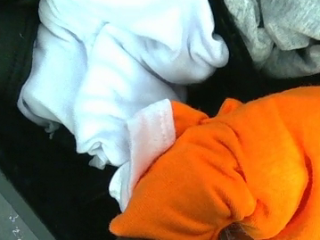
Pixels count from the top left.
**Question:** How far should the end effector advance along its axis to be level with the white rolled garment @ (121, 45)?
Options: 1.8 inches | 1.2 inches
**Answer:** 1.2 inches

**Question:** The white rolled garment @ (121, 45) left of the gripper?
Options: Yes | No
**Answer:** Yes

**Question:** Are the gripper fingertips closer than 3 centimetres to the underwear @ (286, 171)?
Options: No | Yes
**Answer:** No

